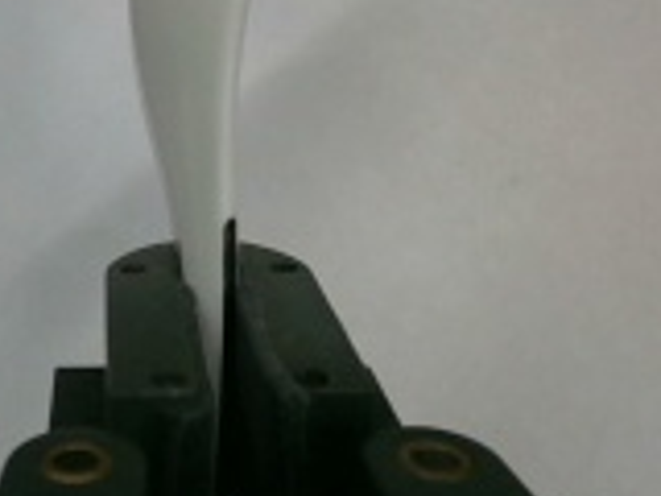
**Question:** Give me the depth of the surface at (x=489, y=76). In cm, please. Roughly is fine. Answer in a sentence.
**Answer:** From where the picture was taken, the surface at (x=489, y=76) is about 20 cm away.

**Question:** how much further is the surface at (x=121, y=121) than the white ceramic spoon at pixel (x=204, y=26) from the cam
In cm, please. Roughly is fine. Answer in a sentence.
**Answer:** Compared with the white ceramic spoon at pixel (x=204, y=26), the surface at (x=121, y=121) is farther from the lens by 7 cm.

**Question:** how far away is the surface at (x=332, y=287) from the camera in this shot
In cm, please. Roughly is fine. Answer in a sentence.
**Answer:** Along the camera's viewing axis, the surface at (x=332, y=287) is 17 cm out.

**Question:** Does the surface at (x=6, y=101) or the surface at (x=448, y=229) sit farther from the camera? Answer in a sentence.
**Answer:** Ranking the surface at (x=6, y=101) and the surface at (x=448, y=229) by depth, the farther comes out as the surface at (x=448, y=229).

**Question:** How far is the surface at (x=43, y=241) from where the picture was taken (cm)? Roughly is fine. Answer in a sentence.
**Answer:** The distance from the camera to the surface at (x=43, y=241) is 15 cm.

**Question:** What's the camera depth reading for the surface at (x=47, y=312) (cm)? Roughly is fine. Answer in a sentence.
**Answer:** From the lens, the surface at (x=47, y=312) is about 15 cm away.

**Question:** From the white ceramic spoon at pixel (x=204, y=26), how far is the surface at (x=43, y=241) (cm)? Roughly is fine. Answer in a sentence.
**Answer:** The distance from the white ceramic spoon at pixel (x=204, y=26) to the surface at (x=43, y=241) is 8 cm.

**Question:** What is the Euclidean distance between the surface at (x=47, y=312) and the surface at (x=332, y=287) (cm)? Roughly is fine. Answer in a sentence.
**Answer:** The Euclidean distance from the surface at (x=47, y=312) to the surface at (x=332, y=287) measures 5 cm.

